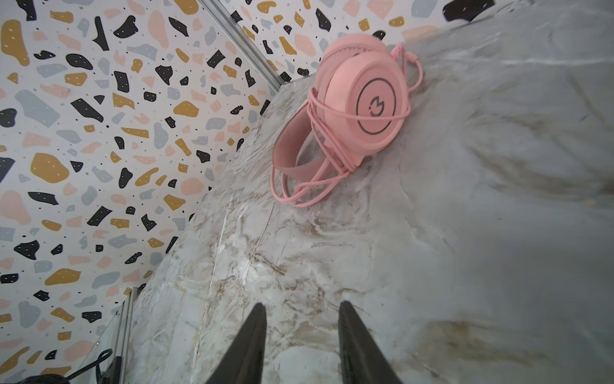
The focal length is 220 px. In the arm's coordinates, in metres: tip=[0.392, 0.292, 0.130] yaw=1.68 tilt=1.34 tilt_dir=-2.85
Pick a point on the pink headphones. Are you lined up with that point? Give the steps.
Pink headphones: pixel (355, 109)
Where the gripper would land, going straight down: (393, 357)
Gap right in the picture ≈ 0.049 m, after correcting for the viewing angle (in raw pixels, the point is left of the landing spot)
Gap up in the picture ≈ 0.174 m
Picture right, in the arm's axes = (cos(yaw), sin(yaw)) = (cos(1.68), sin(1.68)) = (-0.109, 0.994)
Picture up, in the arm's axes = (-sin(yaw), cos(yaw)) = (-0.994, -0.109)
Move = gap right × picture right + gap up × picture up = 0.049 × (-0.109, 0.994) + 0.174 × (-0.994, -0.109) = (-0.178, 0.030) m
Target = tip + move = (0.392, 0.292) + (-0.178, 0.030) = (0.214, 0.322) m
Distance to move = √((-0.178)² + 0.030²) = 0.181 m
Lined up (within 0.02 m)? 0.181 ≥ 0.02, so no
